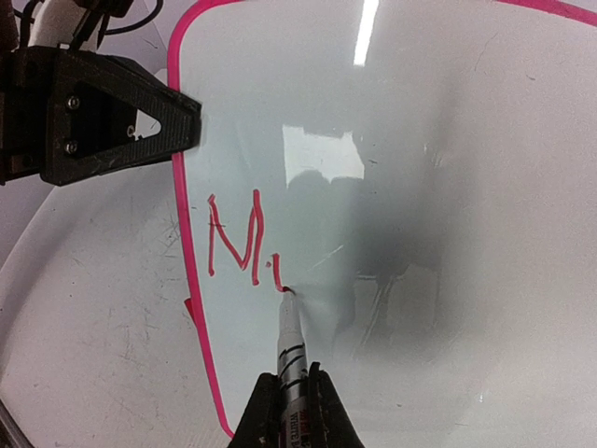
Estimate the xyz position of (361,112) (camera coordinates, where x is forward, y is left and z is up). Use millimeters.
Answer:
(106, -24, 39)

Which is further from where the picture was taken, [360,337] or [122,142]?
[122,142]

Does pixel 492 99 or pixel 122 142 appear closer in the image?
pixel 492 99

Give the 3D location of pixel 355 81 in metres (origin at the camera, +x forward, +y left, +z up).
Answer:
(0.103, -0.022, 0.050)

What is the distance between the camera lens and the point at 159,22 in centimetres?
61.3

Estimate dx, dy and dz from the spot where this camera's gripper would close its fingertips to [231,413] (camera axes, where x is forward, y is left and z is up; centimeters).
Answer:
(8.3, 4.0, -6.7)

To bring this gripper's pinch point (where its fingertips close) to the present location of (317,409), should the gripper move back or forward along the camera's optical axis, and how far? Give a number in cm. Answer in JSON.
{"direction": "back", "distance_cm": 2.4}

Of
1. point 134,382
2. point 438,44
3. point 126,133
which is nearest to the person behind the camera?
point 438,44

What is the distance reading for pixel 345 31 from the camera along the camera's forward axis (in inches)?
3.82

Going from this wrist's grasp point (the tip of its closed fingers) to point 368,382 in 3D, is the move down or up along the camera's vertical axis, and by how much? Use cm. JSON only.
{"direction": "down", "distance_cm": 2.6}

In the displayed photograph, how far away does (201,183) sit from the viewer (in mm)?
130

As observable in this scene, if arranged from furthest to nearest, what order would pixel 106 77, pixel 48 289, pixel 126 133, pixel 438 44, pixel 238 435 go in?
pixel 48 289
pixel 126 133
pixel 106 77
pixel 438 44
pixel 238 435

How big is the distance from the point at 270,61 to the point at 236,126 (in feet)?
0.092

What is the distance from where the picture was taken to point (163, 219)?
1.260 ft

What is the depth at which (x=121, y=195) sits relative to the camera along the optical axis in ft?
1.408

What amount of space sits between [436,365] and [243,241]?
0.106 metres

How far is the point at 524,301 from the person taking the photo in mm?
111

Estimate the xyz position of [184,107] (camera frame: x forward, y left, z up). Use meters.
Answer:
(0.118, 0.043, 0.047)

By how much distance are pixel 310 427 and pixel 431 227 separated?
0.270 ft

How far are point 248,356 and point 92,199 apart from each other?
0.424 m

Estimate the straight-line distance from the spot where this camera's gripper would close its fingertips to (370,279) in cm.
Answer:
5.2

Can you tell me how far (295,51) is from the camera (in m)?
0.104

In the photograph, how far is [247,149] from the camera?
0.396 ft

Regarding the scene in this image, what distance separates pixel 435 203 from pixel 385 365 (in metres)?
0.079

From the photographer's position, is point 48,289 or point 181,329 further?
point 48,289

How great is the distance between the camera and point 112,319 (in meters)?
0.317

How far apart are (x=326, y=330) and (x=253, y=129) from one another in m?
0.091
